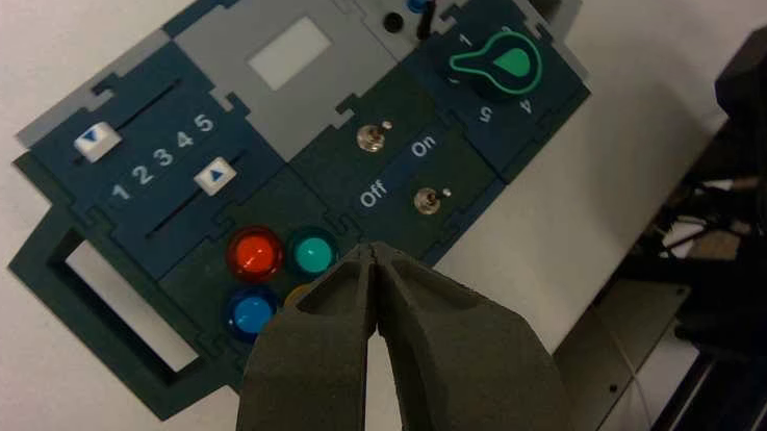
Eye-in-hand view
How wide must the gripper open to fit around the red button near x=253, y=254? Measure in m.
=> 0.029 metres.
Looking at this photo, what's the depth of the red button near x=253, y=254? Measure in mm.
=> 254 millimetres.
